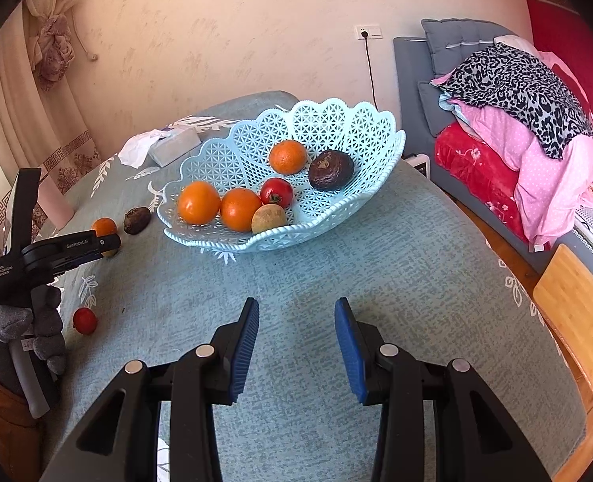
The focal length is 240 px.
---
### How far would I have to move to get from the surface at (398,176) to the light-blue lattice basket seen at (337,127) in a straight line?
The estimated distance from the light-blue lattice basket seen at (337,127) to the surface at (398,176) is 86 mm.

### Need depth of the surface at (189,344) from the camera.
In this image, the depth of the surface at (189,344) is roughly 141 mm.

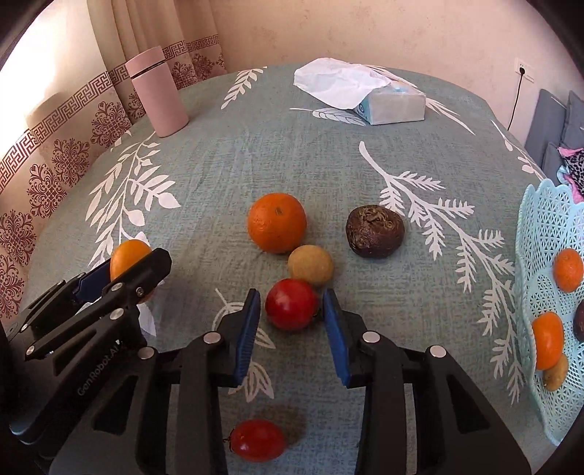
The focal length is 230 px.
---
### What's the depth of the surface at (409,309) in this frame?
The camera sees the surface at (409,309) at a depth of 117 mm.

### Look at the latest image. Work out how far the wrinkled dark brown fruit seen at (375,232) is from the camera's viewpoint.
Along the camera's viewing axis, the wrinkled dark brown fruit seen at (375,232) is 129 mm out.

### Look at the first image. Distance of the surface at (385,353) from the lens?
The surface at (385,353) appears at a camera distance of 74 mm.

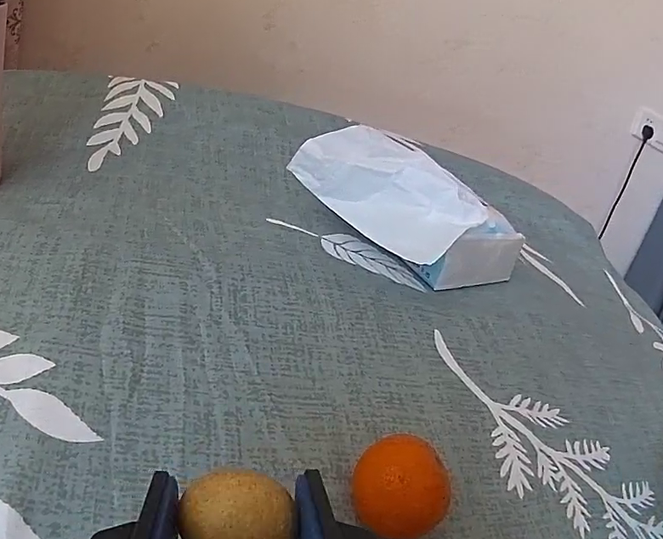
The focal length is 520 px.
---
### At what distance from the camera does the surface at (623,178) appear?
Relative to the camera, the surface at (623,178) sits at a depth of 1300 mm.

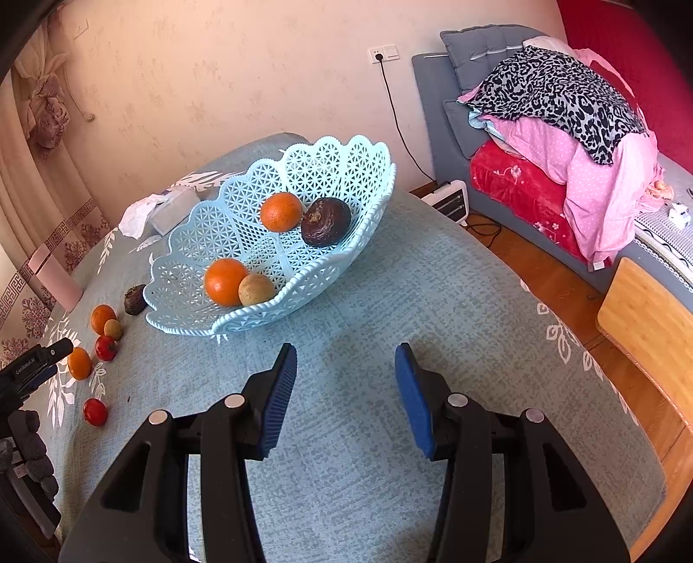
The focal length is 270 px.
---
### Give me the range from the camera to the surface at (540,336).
The surface at (540,336) is at a depth of 113 mm.

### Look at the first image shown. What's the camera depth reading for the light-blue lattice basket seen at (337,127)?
The distance from the camera to the light-blue lattice basket seen at (337,127) is 240 mm.

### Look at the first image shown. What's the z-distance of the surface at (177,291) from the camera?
Measured from the camera, the surface at (177,291) is 180 mm away.

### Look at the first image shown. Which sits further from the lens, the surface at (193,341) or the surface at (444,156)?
Checking the surface at (444,156) against the surface at (193,341), the farther from the camera turns out to be the surface at (444,156).

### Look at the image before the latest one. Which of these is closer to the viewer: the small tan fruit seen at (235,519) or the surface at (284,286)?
Between the small tan fruit seen at (235,519) and the surface at (284,286), the one that comes first in depth is the small tan fruit seen at (235,519).

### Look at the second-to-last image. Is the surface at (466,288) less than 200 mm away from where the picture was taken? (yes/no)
No.

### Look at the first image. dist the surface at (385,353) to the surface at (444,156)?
Measured point to point, the surface at (385,353) and the surface at (444,156) are 1368 mm apart.

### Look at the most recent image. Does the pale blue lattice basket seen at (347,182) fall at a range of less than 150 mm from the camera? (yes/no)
No.

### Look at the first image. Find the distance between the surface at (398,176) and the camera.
The camera sees the surface at (398,176) at a depth of 207 mm.

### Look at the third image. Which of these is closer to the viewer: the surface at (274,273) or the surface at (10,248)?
Weighing the surface at (274,273) against the surface at (10,248) for camera distance, the nearer is the surface at (10,248).

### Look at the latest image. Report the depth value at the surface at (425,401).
The distance between the camera and the surface at (425,401) comes out to 75 mm.

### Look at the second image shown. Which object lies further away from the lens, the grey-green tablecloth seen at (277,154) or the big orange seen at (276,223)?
Between the grey-green tablecloth seen at (277,154) and the big orange seen at (276,223), the more distant from the lens is the grey-green tablecloth.

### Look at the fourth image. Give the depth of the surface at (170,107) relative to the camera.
Relative to the camera, the surface at (170,107) sits at a depth of 742 mm.

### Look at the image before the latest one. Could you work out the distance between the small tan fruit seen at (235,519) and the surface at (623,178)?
The real-world distance between the small tan fruit seen at (235,519) and the surface at (623,178) is approximately 1504 mm.

